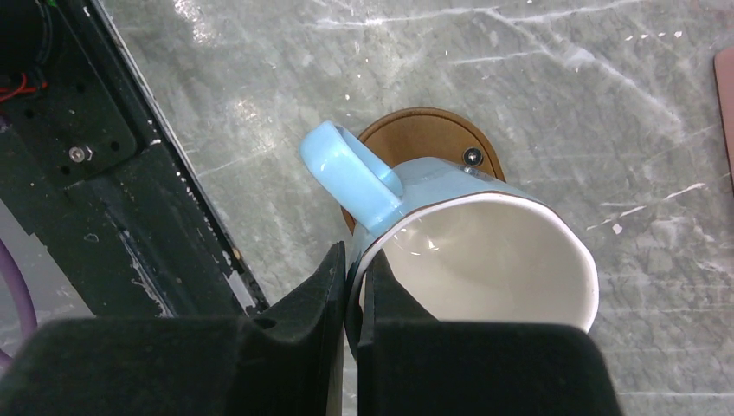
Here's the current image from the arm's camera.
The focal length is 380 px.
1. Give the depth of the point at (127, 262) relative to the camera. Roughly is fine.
Roughly 27 centimetres from the viewpoint.
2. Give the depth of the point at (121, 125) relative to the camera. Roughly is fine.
Roughly 24 centimetres from the viewpoint.
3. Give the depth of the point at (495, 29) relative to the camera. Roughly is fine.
Roughly 23 centimetres from the viewpoint.
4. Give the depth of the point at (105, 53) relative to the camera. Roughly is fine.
Roughly 24 centimetres from the viewpoint.
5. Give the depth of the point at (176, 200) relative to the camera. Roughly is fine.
Roughly 26 centimetres from the viewpoint.
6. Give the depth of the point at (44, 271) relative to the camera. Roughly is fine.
Roughly 28 centimetres from the viewpoint.
